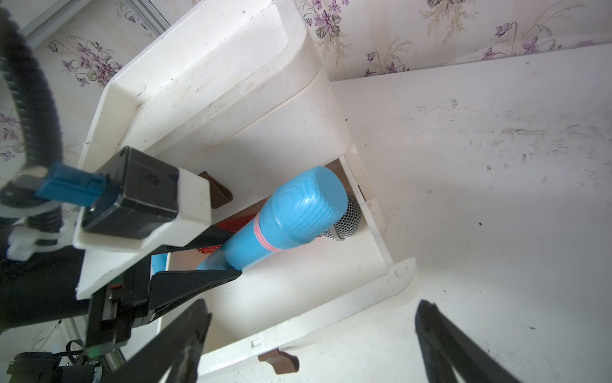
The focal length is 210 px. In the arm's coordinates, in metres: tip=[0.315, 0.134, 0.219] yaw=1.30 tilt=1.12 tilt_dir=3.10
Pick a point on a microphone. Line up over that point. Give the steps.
Microphone: at (292, 212)
Where the gripper would land: (387, 337)
Offset right in the picture ≈ -0.017 m
Offset up in the picture ≈ 0.057 m
Picture right, in the arm's axes = (cos(yaw), sin(yaw)) = (cos(1.30), sin(1.30)) = (0.267, 0.964)
Picture up, in the arm's axes = (-sin(yaw), cos(yaw)) = (-0.964, 0.267)
Move = offset right · picture right + offset up · picture up = -0.017 · (0.267, 0.964) + 0.057 · (-0.964, 0.267) = (-0.059, -0.001) m
Goal = tip + move = (0.315, 0.134) + (-0.059, -0.001) = (0.256, 0.133) m
Distance to move = √((-0.059)² + (-0.001)²) = 0.059 m
Lined up to begin with (within 0.02 m)? 0.059 ≥ 0.02, so no
